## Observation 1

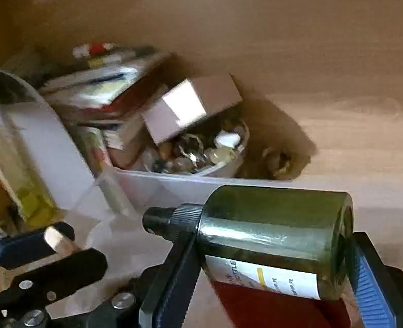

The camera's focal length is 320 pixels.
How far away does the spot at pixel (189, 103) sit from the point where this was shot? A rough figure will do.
27 cm
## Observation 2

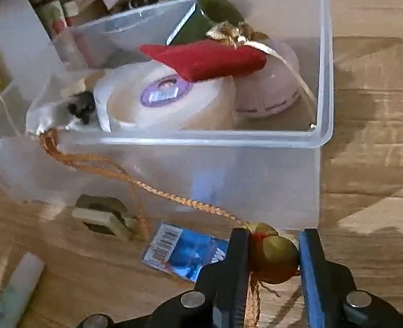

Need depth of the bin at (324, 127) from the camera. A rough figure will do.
10 cm
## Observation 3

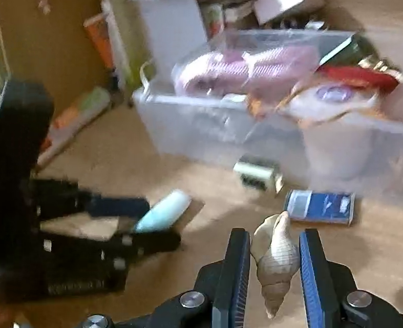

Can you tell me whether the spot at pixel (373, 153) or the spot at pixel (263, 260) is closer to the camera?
The spot at pixel (263, 260)
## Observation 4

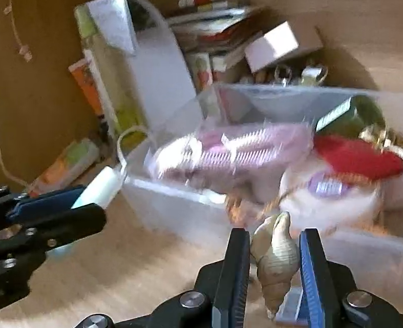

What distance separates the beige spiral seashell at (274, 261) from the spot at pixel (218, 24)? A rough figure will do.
30 cm
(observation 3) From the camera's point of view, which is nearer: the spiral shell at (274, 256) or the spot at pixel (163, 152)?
The spiral shell at (274, 256)
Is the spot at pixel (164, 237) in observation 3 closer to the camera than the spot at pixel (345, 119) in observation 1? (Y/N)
Y
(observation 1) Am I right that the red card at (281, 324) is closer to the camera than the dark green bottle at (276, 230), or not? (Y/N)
N
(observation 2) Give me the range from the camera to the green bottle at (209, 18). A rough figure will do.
20 cm
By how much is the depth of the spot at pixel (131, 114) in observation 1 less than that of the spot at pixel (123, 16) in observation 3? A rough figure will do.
14 cm
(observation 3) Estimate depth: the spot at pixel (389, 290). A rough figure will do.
15 cm
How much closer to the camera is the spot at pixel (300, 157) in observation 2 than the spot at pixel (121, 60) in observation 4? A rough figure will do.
33 cm
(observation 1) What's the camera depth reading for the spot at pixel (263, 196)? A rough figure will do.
12 cm
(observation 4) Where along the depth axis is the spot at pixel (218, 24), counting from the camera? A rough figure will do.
34 cm
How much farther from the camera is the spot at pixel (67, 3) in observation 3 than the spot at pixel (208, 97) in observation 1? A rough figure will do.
17 cm
